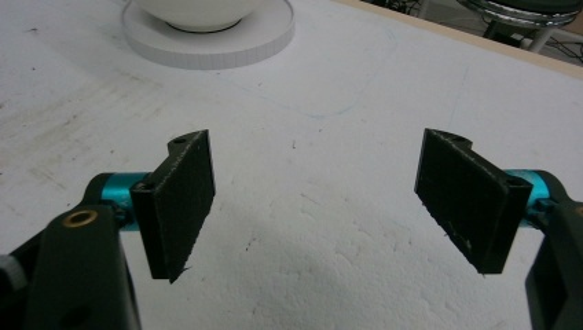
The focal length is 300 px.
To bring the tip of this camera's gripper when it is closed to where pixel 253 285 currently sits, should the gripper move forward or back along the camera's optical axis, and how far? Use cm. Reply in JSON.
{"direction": "forward", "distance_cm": 2.9}

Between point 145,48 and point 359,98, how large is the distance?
0.186 meters

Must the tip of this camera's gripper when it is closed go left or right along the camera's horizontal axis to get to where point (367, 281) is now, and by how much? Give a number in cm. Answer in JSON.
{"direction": "right", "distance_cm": 2.9}

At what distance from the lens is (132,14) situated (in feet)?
0.927

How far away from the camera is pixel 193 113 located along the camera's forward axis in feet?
0.710

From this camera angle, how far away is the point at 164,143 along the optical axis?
197 millimetres

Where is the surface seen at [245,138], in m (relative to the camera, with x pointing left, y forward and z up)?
(0.031, 0.204, 0.018)

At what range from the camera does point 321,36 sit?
299mm

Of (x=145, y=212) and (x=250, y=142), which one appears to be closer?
(x=145, y=212)

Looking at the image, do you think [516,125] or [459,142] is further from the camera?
[516,125]

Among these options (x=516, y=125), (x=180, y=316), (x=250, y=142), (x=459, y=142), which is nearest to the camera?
(x=459, y=142)

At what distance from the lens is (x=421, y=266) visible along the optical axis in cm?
15.2

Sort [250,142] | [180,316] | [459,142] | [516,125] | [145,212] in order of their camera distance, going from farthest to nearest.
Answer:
[516,125], [250,142], [180,316], [459,142], [145,212]

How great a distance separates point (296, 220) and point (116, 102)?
163 millimetres

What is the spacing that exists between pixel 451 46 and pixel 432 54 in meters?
0.031

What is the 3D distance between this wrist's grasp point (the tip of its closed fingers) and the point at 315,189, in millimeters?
68

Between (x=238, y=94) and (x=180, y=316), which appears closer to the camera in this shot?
(x=180, y=316)

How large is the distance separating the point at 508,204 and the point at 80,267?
0.310 feet

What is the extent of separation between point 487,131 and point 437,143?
0.520 ft

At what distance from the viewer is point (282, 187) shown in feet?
0.586

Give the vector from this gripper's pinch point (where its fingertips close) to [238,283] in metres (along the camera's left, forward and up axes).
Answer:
(0.034, 0.029, -0.050)

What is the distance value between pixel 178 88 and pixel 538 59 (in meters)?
0.356

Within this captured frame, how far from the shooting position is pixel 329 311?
136 mm

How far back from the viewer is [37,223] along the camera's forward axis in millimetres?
156

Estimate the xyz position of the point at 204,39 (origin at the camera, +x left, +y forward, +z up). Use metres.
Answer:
(0.076, 0.261, 0.110)

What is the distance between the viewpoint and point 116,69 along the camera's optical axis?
24.6 centimetres

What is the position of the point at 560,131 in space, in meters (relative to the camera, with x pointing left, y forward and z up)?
(-0.206, 0.227, 0.026)
